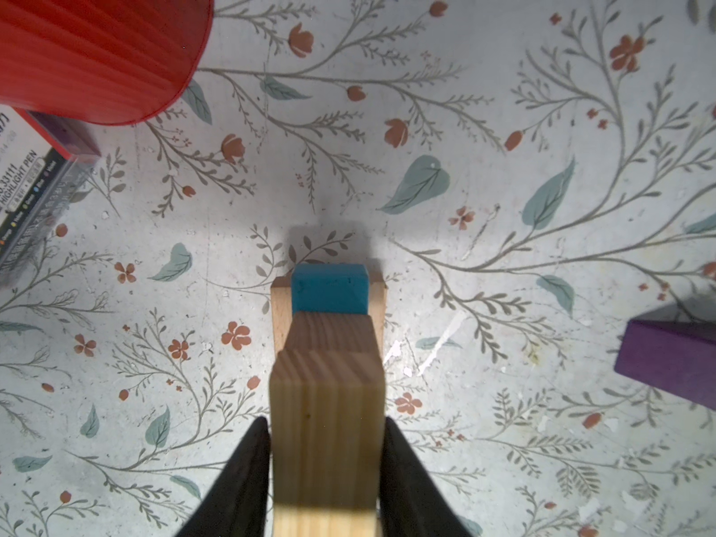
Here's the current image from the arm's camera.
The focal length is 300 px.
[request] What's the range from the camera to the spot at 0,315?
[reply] 6.1 inches
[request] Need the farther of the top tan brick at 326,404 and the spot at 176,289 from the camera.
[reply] the spot at 176,289
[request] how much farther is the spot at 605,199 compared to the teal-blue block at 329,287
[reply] 1.6 inches
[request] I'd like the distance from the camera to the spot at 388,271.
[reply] 6.2 inches
